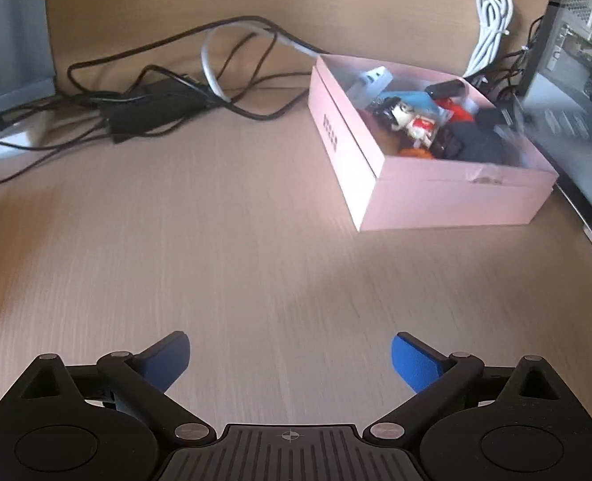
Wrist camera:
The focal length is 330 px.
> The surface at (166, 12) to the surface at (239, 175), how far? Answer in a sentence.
It's about 8 inches.
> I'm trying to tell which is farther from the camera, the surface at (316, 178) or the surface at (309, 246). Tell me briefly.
The surface at (316, 178).
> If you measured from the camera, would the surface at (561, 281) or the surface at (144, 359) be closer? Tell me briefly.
The surface at (144, 359), by the look of it.
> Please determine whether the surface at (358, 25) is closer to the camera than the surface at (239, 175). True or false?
false
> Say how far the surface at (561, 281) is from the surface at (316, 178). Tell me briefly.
roughly 10 inches
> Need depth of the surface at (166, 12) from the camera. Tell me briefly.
Looks like 11 inches.
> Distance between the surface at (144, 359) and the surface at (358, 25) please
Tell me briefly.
Looks like 15 inches.
